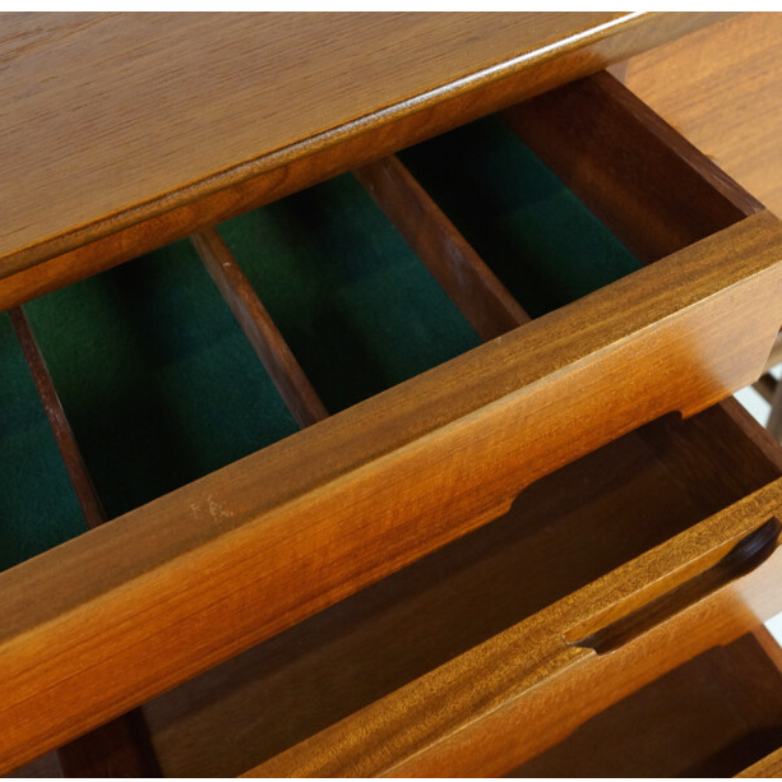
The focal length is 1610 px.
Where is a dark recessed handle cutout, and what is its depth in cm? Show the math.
Pixel: (689, 591)
Opposite edges: (572, 644), (781, 527)
Span in the image = sqrt((781 - 572)^2 + (644 - 527)^2) = 240 px
Real span: about 11.8 cm
Distance from the camera = focal length * real span / span in the image = 1610 * 11.8 / 240 = 79.2 cm
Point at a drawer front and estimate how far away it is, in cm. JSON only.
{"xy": [592, 647], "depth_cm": 78.3}
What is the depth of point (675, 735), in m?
0.894
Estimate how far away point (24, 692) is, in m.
0.673
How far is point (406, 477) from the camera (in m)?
0.712
